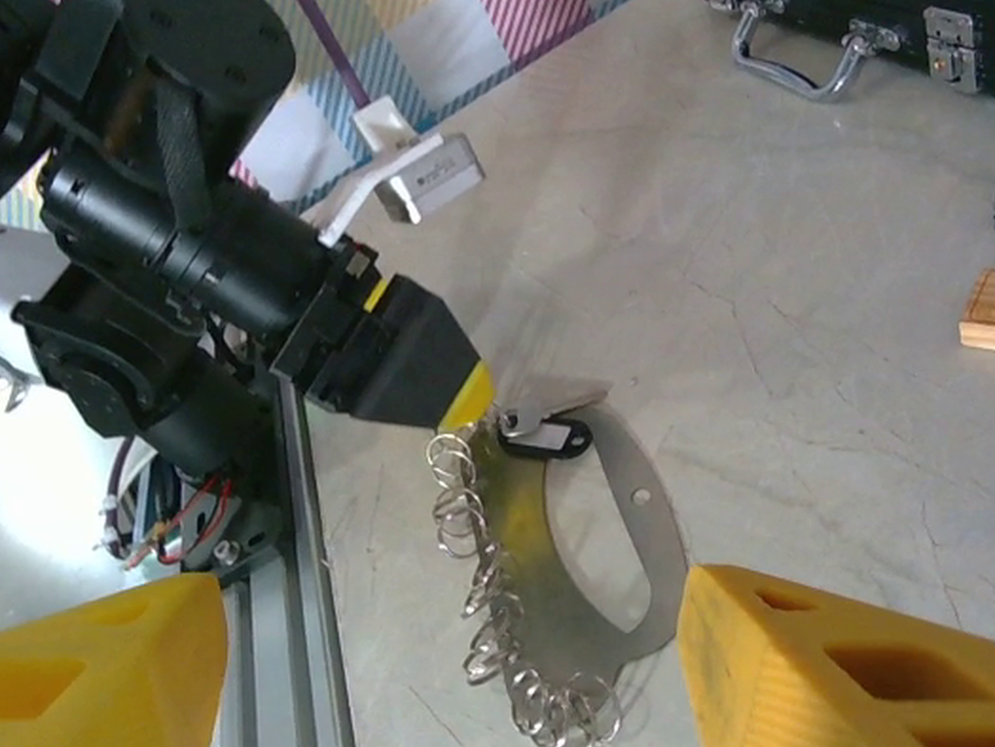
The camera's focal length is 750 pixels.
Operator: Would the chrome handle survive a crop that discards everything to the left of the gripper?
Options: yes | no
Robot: yes
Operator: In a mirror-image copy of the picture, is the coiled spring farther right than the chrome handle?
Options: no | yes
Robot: yes
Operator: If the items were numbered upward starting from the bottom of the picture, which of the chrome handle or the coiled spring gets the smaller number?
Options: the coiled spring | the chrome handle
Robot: the coiled spring
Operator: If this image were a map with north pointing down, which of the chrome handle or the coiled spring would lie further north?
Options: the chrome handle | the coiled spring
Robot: the coiled spring
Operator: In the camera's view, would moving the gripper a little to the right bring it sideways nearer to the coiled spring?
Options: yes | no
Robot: yes
